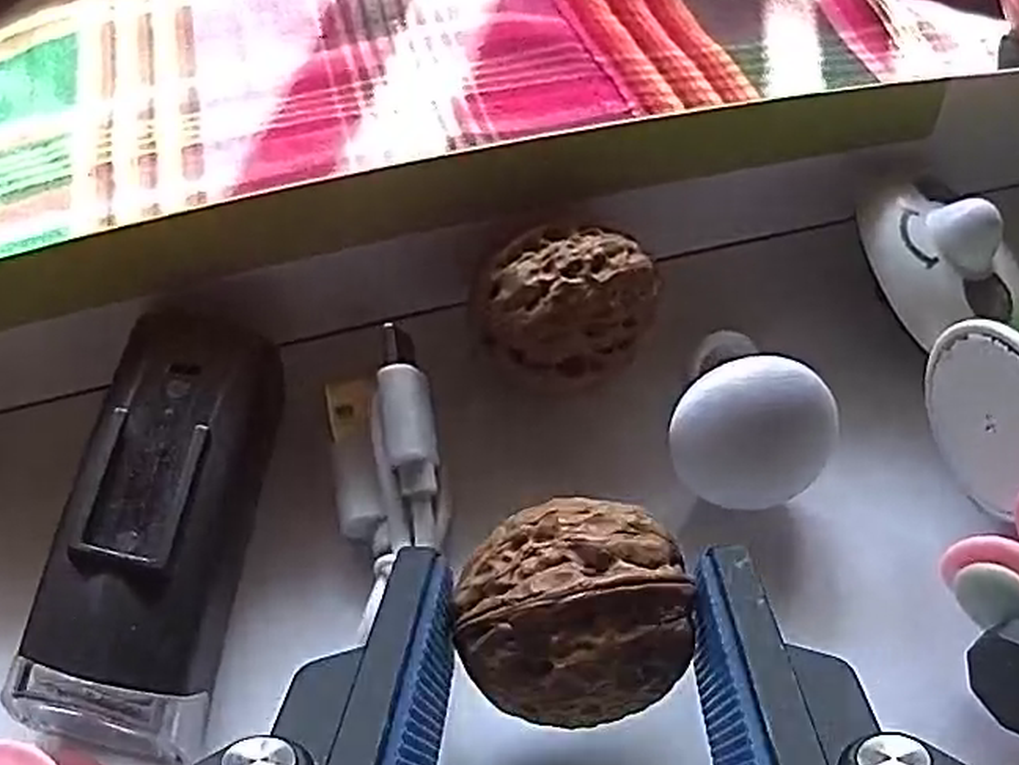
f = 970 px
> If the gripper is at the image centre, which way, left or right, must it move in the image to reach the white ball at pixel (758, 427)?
right
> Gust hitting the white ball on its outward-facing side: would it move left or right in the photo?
left
